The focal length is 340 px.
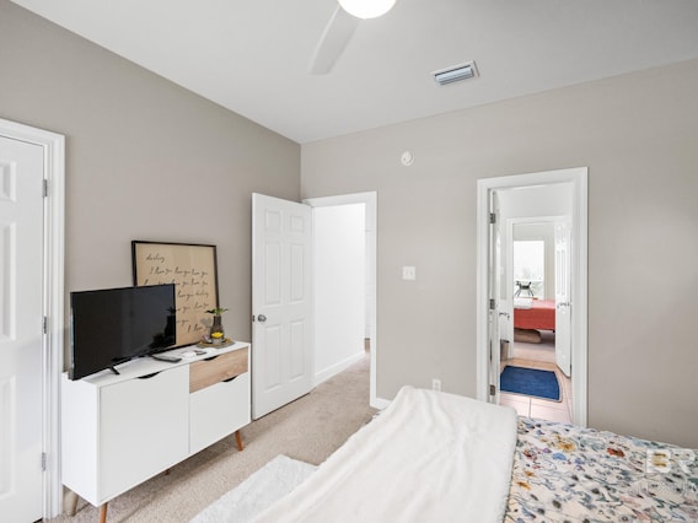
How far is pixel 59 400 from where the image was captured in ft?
6.53

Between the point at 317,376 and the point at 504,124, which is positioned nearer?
the point at 504,124

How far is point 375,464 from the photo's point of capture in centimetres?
134

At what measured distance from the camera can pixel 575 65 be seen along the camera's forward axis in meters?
2.16

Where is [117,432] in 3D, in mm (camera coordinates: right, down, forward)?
(-1202, 893, 1844)

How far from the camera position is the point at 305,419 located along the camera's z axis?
302 centimetres

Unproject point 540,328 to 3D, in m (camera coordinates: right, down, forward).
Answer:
(3.14, 1.10, 5.44)

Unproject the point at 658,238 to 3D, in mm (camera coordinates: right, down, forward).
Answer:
(2041, -150, 2145)

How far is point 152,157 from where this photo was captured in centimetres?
243

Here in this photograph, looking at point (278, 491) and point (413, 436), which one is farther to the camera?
point (278, 491)

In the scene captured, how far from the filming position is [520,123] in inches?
102

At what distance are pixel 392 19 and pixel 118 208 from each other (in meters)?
1.99

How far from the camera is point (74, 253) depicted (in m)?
2.05

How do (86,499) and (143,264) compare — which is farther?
(143,264)

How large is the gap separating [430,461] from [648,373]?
73.3 inches

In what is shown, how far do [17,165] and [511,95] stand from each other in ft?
10.3

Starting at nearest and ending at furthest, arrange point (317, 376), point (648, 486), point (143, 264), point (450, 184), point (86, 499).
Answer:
point (648, 486)
point (86, 499)
point (143, 264)
point (450, 184)
point (317, 376)

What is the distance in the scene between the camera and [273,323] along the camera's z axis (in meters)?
3.22

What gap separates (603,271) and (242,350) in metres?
2.66

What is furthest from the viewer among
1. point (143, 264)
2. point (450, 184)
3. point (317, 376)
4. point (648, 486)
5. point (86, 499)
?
point (317, 376)

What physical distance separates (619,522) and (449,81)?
2512mm

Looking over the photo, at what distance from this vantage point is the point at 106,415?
5.90ft

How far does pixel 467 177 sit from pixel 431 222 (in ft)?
1.58
